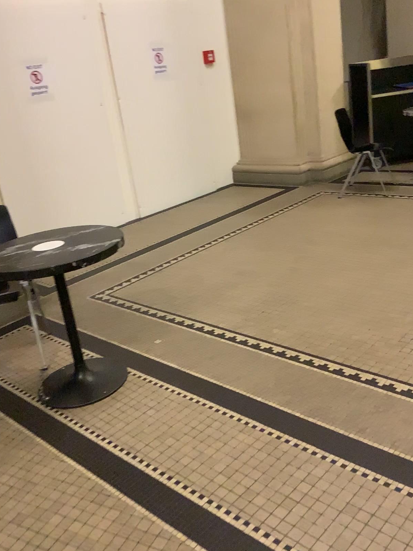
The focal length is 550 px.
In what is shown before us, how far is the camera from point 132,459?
214 cm

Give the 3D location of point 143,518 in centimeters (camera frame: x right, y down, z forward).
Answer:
(-21, 80, 185)

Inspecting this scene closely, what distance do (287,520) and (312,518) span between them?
81mm

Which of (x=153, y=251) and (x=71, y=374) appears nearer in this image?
(x=71, y=374)

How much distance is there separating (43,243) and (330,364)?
1472 mm

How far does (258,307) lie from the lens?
326cm

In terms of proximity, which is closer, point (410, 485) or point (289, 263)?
point (410, 485)

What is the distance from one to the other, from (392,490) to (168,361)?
1311 millimetres

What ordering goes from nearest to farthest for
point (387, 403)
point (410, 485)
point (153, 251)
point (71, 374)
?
point (410, 485), point (387, 403), point (71, 374), point (153, 251)

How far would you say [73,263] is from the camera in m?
2.30

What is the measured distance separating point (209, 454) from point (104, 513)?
43 centimetres

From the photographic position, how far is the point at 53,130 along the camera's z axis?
487 centimetres

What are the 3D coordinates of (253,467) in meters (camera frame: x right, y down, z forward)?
(0.17, 0.69, 2.00)

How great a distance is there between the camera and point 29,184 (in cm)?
477

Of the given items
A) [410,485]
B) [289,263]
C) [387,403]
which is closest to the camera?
[410,485]

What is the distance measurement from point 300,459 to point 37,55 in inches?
162

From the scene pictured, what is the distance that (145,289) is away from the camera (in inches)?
148

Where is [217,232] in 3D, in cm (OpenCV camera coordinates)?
(10, -37, 478)

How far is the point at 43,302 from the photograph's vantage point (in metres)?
3.62

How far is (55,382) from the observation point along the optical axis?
2763 mm

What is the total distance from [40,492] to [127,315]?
1.49m

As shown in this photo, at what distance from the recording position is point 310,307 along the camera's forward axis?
125 inches

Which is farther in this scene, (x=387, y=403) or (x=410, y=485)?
(x=387, y=403)
